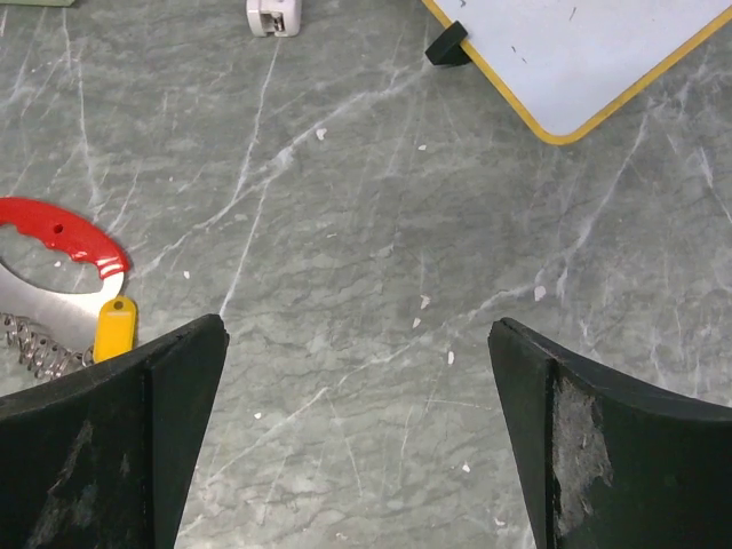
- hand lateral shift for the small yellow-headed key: Left 0.168 m.
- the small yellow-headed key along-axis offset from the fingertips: 0.077 m.
